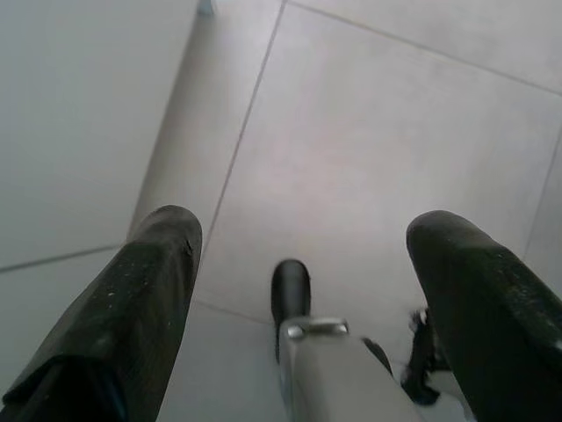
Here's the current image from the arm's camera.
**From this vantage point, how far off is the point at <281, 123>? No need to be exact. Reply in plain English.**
The camera sees the point at <281, 123> at a depth of 64 cm.

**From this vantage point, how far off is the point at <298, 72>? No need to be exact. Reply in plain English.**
The camera sees the point at <298, 72> at a depth of 64 cm.

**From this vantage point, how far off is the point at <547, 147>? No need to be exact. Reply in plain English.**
The camera sees the point at <547, 147> at a depth of 66 cm.

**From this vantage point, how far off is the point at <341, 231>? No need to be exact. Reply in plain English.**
The camera sees the point at <341, 231> at a depth of 65 cm.

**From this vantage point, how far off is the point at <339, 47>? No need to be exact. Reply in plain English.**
The camera sees the point at <339, 47> at a depth of 64 cm.

